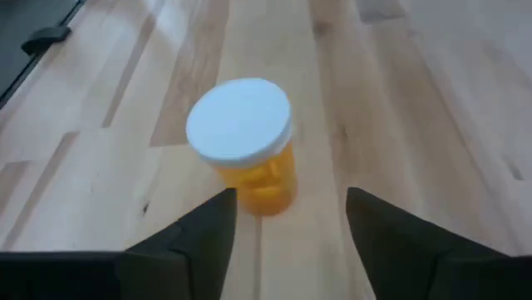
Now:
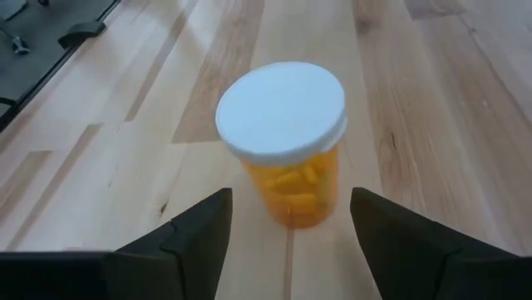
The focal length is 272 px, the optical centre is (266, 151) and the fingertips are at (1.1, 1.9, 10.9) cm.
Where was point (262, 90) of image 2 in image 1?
[224, 105]
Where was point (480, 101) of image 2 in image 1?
[416, 99]
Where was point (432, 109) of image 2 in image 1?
[377, 107]
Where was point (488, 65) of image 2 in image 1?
[424, 66]
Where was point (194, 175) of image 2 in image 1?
[172, 176]
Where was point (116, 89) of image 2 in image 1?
[90, 96]
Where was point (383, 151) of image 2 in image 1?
[336, 144]
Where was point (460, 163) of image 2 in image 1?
[397, 153]
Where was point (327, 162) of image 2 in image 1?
[282, 160]
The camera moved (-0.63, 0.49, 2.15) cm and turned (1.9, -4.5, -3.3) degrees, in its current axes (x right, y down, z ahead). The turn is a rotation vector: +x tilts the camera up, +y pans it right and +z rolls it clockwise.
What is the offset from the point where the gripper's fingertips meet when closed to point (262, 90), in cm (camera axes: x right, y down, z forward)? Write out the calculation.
In image 1: (224, 105)
Lens distortion: small
Corrected for the turn = (224, 105) rotated by (-1.9, 4.5, 3.3) degrees = (248, 113)
Disparity in y = 113 - 90 = 23 px
Pixels from centre = 113 - 151 = -38 px
Depth = (focal length * move down - pixels from centre * move ahead) / disparity = (272 * 0.49 - (-38) * 2.15) / 23 = (133.28 - (-81.7)) / 23 = 214.98 / 23 = 9.3 cm
Right of the camera = (x - centre x) * depth / focal length = (262 - 266) * 9.3 / 272 = -0.1 cm
Down from the camera = (y - centre y) * depth / focal length = (90 - 151) * 9.3 / 272 = -2.1 cm
Offset = (right, down, depth) - fingertips = (-0.1, -2.1, 9.3) - (1.1, 1.9, 10.9) = (-1.2, -4.0, -1.6) cm
Would the fingertips close on that exact spot? no
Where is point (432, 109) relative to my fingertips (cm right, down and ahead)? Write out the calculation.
In image 1: (377, 107)
Lens distortion: small
Corrected for the turn = (377, 107) rotated by (-1.9, 4.5, 3.3) degrees = (404, 122)
Disparity in x = 404 - 432 = -28 px
Pixels from centre = 404 - 266 = 138 px
Depth = (focal length * move right - pixels from centre * move ahead) / disparity = (272 * (-0.63) - 138 * 2.15) / (-28) = (-171.36 - 296.7) / (-28) = -468.06 / (-28) = 16.7 cm
Right of the camera = (x - centre x) * depth / focal length = (432 - 266) * 16.7 / 272 = 10.2 cm
Down from the camera = (y - centre y) * depth / focal length = (109 - 151) * 16.7 / 272 = -2.6 cm
Offset = (right, down, depth) - fingertips = (10.2, -2.6, 16.7) - (1.1, 1.9, 10.9) = (9.1, -4.5, 5.8) cm
Would the fingertips close on that exact spot? no
